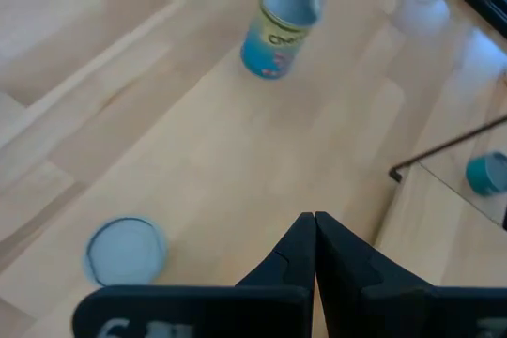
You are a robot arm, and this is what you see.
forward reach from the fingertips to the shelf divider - 0.216 meters
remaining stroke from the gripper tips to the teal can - 0.320 meters
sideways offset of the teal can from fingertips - 0.296 meters right
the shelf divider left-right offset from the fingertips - 0.176 meters right
